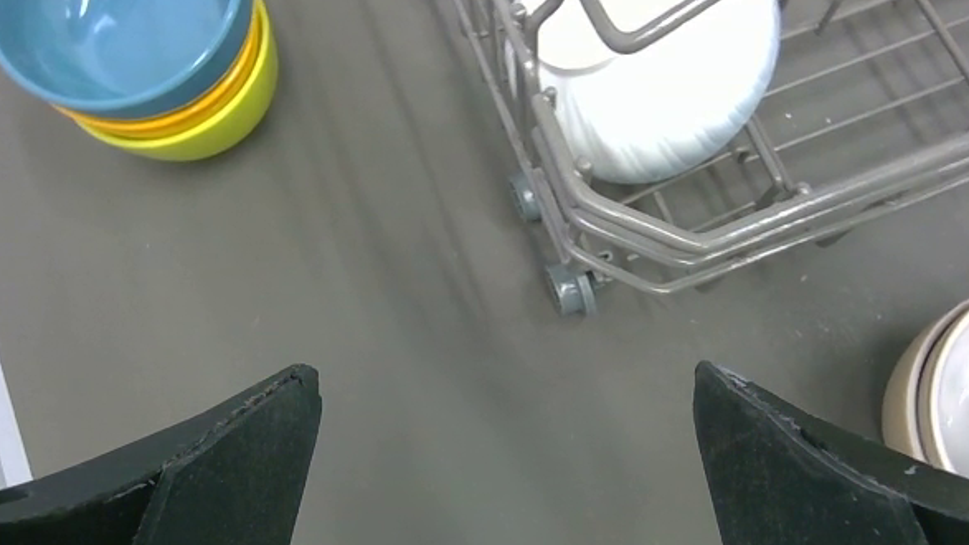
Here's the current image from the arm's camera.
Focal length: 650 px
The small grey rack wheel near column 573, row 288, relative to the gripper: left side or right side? Right.
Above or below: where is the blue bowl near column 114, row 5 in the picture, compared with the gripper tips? Above.
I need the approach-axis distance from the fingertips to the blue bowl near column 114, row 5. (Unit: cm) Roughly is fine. ~22 cm.
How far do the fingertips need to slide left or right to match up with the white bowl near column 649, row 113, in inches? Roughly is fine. Right 2 in.
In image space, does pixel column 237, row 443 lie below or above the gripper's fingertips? Below.
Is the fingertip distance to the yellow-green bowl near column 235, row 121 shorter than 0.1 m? No.
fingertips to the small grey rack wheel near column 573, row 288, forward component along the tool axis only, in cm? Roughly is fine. ~12 cm.
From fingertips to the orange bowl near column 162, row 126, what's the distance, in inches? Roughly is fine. ~9 in.
